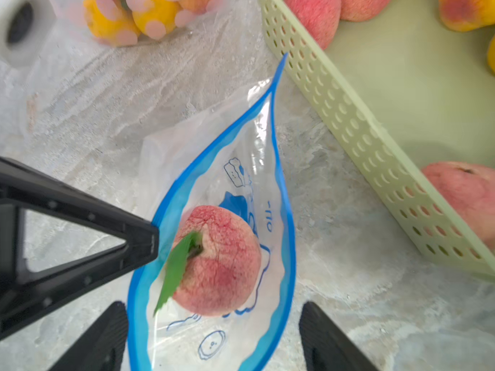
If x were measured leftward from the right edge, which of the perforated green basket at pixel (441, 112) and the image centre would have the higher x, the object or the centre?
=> the centre
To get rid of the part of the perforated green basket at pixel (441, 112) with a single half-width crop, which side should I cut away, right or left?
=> right
